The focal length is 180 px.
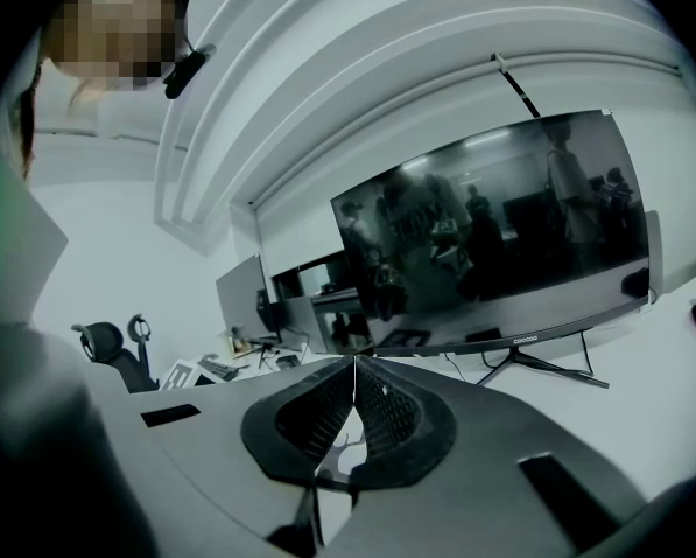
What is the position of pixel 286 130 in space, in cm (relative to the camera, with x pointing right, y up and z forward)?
(-31.6, 74.0, 68.9)

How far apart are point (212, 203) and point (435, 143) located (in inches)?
68.21

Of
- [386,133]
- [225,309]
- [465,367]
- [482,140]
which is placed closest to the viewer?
[482,140]

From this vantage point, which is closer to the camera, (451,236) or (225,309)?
(451,236)

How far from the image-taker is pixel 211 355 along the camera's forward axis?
931mm

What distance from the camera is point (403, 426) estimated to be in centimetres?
6.3

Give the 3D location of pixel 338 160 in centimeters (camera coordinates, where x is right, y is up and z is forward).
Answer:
(-5.1, 61.0, 79.7)

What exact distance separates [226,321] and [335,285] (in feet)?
2.351

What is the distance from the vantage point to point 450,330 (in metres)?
0.288

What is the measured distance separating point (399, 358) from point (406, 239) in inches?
15.22

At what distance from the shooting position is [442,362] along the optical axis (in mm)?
410

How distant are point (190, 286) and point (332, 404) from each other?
1.979 m

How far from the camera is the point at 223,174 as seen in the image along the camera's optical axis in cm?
101.0

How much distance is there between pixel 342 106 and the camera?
23.31 inches

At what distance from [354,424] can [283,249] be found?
3.472ft

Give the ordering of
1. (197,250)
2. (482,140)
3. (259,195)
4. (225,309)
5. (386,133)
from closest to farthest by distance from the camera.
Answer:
(482,140) → (386,133) → (225,309) → (259,195) → (197,250)

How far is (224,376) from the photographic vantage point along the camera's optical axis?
1.947ft

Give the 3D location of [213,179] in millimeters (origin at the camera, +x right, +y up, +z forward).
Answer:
(-1018, 739, 1027)

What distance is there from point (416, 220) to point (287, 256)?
3.231 feet

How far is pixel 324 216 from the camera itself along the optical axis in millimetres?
904

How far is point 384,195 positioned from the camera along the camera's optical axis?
0.297m

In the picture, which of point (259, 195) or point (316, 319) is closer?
point (316, 319)

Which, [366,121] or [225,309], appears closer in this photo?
[366,121]
